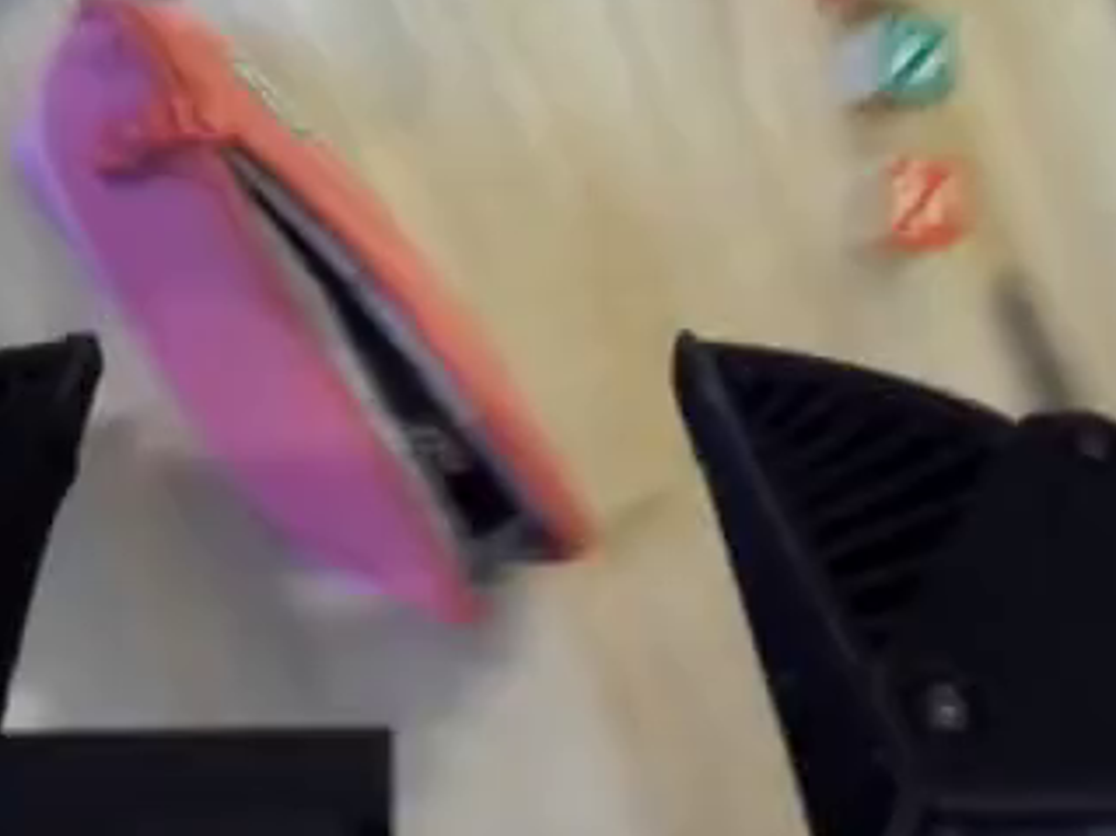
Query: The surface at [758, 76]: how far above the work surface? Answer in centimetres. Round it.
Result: 0 centimeters
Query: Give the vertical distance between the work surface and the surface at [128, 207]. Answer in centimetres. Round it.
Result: 6 centimeters
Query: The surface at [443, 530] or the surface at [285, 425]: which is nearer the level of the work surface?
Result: the surface at [285, 425]
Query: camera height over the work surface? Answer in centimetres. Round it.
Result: 44 centimeters
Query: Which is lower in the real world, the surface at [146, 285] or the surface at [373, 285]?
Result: the surface at [146, 285]
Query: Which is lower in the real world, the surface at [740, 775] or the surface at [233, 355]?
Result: the surface at [740, 775]
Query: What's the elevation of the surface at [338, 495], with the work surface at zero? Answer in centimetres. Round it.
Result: 6 centimeters
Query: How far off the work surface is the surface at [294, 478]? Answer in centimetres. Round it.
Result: 5 centimeters
